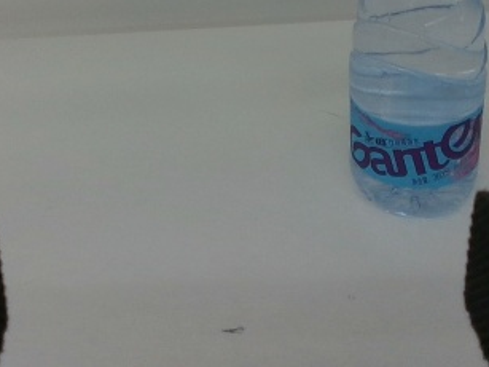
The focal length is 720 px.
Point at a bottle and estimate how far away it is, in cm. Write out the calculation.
Pixel: (418, 63)
Endpoints: (354, 48), (486, 48)
Apparent size = 486 - 354 = 132 px
Real size ≈ 6.0 cm
Distance = focal length * real size / apparent size = 720 * 6.0 / 132 = 32.7 cm
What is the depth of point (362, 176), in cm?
36.5
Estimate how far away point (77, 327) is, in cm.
33.4
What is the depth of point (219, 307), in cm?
33.9
